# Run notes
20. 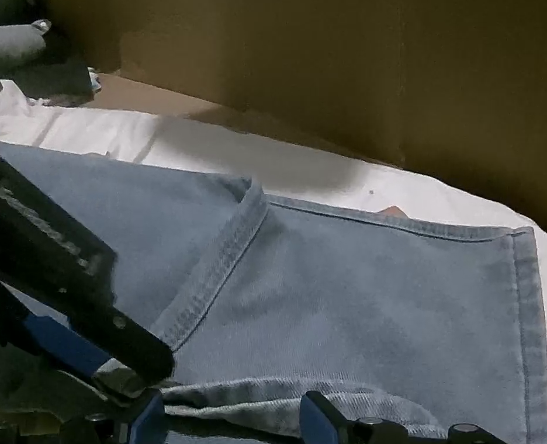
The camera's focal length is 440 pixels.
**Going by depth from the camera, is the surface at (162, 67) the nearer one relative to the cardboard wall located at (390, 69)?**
no

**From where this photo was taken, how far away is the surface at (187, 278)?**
about 26.4 centimetres

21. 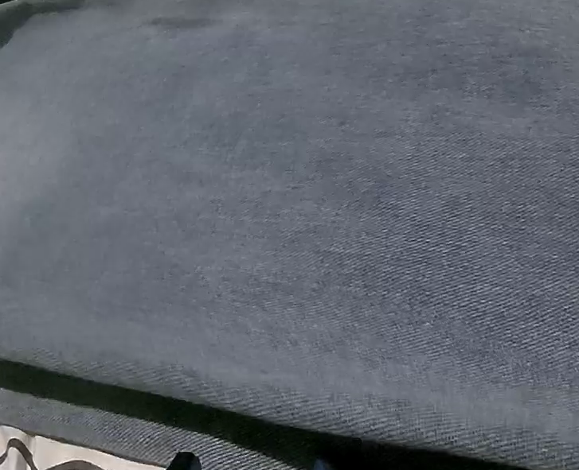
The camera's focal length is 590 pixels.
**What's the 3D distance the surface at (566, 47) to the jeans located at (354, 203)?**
about 9.7 centimetres

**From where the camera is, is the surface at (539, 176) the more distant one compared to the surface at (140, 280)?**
no

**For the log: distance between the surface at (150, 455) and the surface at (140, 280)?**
about 6.6 centimetres

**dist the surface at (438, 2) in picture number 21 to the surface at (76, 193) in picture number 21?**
about 18.0 centimetres

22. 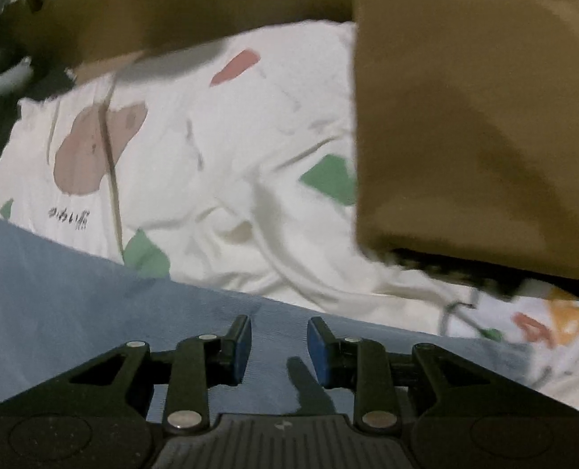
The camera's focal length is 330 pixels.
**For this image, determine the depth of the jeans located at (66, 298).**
about 29.0 centimetres

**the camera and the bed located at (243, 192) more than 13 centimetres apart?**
yes

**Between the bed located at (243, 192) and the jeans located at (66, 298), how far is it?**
about 22.3 centimetres

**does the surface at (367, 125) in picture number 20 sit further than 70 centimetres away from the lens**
no

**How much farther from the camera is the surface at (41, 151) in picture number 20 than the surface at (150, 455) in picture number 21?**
23.3 centimetres

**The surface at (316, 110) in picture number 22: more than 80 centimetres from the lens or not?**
no

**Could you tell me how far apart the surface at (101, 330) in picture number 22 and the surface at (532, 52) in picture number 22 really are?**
about 42.5 centimetres

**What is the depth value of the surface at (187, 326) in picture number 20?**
about 23.9 centimetres

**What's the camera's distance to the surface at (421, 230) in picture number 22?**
about 19.2 centimetres

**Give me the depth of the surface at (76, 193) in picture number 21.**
about 26.0 centimetres

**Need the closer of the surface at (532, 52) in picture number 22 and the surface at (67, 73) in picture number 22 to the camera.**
the surface at (532, 52) in picture number 22

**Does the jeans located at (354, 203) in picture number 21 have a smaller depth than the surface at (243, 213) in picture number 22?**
yes

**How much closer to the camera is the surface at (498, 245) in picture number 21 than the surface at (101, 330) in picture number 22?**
10.4 centimetres

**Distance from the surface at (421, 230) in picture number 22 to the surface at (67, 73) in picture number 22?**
about 86.2 centimetres

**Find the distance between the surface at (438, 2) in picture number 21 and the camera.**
about 22.5 centimetres

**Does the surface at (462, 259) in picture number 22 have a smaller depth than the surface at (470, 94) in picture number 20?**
yes

